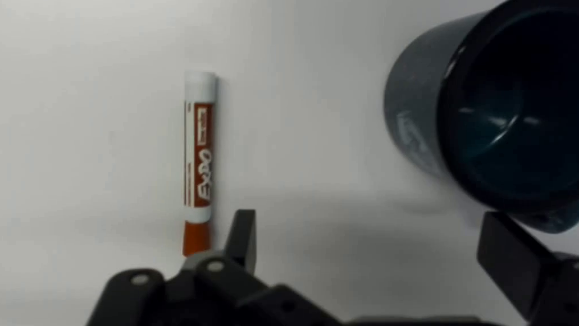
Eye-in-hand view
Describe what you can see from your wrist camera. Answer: A white Expo marker with a red label and a red end lies on a pale surface to the left. A dark blue-grey mug is at the upper right, partly cut off by the edge of the view. The black fingers of my gripper show along the bottom.
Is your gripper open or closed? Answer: Open
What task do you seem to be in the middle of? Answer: I seem to be getting ready to pick up the marker or the mug, perhaps to put the marker in the mug.
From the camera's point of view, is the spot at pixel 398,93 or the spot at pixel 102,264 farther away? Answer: The spot at pixel 102,264.
